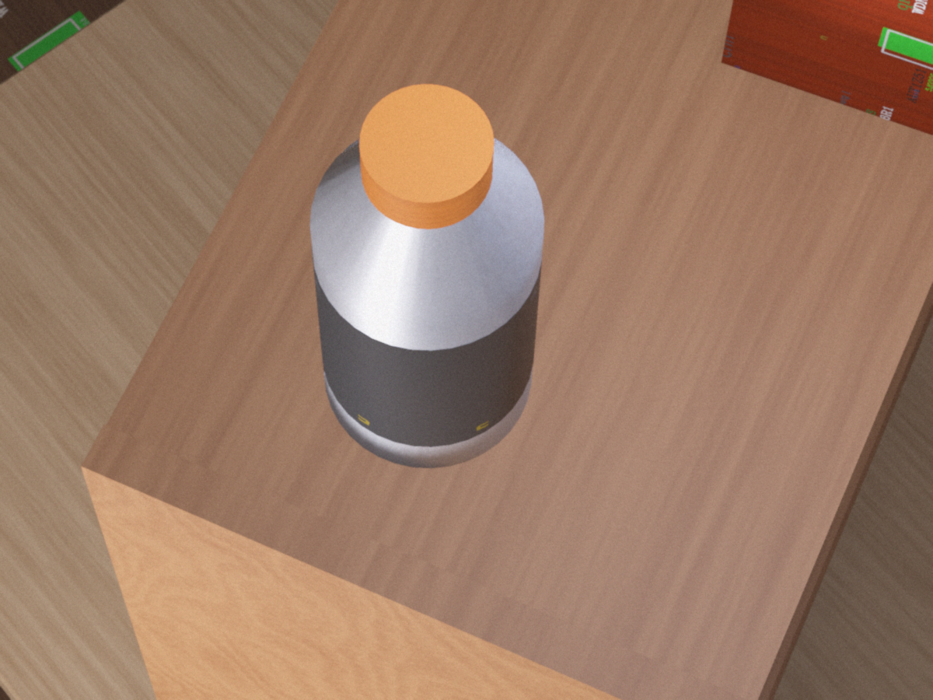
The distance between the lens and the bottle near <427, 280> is 61.3 cm.
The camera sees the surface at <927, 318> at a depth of 135.7 cm.
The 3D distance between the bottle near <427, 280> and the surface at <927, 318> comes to 78.3 cm.
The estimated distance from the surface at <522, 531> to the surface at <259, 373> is 8.2 cm.
